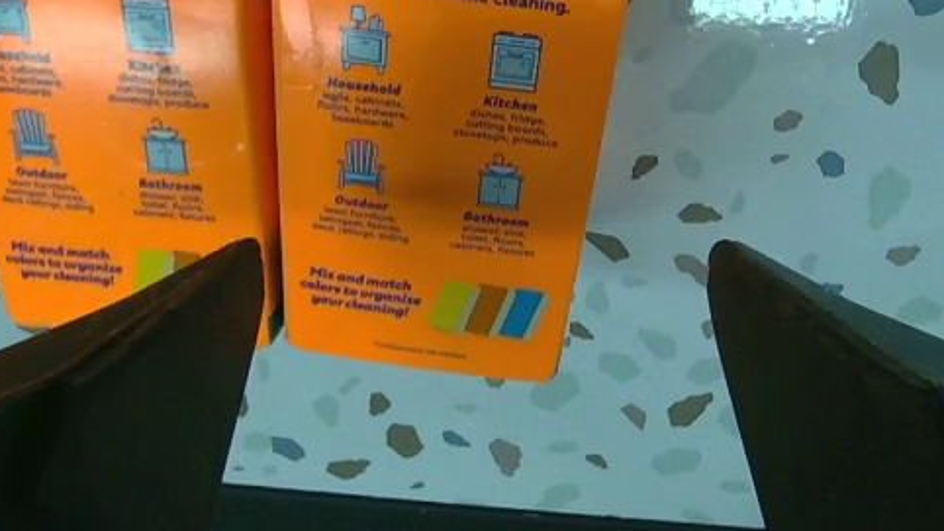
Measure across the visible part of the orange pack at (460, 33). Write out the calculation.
Actual size ≈ 6.9 cm
Edge pixels: (277, 33), (619, 33)
Size in pixels = 619 - 277 = 342 px
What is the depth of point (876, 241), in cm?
24.4
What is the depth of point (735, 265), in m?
0.135
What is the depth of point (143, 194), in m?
0.176
